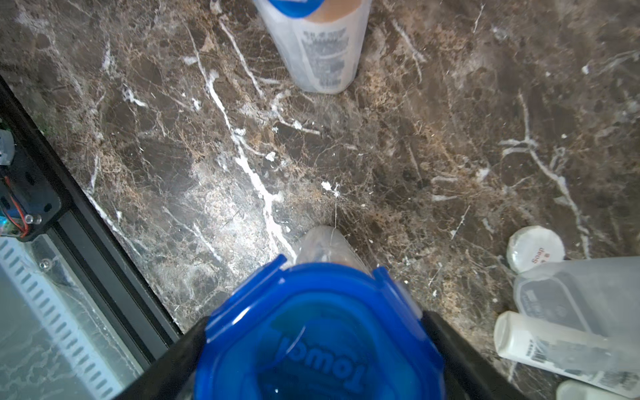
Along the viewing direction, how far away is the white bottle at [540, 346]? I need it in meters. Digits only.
0.190

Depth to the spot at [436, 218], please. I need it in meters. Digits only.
0.218

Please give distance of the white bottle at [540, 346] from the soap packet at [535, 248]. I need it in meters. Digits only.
0.076

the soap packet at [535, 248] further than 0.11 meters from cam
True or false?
True

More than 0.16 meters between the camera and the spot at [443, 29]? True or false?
True

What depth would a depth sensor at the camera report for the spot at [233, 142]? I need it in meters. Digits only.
0.231

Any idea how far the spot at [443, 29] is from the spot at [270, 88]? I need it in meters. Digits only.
0.172

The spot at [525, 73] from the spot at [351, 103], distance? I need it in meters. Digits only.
0.161

